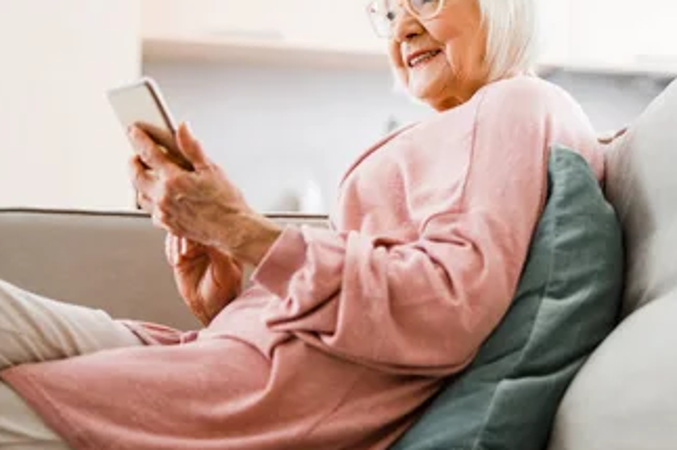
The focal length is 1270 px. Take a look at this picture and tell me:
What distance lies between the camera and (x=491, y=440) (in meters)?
1.14

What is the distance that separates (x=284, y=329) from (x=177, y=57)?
321 cm

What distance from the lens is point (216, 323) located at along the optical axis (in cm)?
150

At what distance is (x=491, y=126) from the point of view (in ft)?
4.41

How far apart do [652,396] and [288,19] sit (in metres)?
3.25

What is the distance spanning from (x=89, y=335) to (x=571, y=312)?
1.72 ft

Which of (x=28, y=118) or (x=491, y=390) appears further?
(x=28, y=118)

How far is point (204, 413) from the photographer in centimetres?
124

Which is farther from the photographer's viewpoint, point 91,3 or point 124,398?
point 91,3

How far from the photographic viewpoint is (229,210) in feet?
4.39

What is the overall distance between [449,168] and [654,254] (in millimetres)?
266

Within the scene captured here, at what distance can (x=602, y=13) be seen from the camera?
14.3 feet

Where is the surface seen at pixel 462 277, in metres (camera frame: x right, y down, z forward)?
(0.12, 0.05, 1.22)

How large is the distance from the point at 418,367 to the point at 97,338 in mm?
384

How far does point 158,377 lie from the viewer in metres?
1.25

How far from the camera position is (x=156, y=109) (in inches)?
53.5

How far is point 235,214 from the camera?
134cm

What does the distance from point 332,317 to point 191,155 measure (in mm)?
251

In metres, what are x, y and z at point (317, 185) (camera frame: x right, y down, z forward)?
(-0.07, -0.14, 4.49)

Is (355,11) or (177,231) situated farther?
(355,11)

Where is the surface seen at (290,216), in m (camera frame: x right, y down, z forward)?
(-0.08, -0.01, 2.05)
